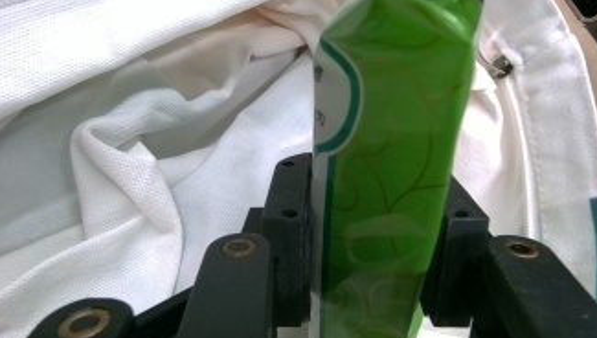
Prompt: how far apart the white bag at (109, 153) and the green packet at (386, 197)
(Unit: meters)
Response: 0.10

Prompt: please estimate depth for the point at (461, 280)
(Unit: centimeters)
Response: 8

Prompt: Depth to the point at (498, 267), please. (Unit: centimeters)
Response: 7

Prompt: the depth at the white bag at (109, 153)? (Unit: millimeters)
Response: 133

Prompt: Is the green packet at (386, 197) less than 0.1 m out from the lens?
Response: Yes

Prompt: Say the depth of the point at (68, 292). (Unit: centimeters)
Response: 13

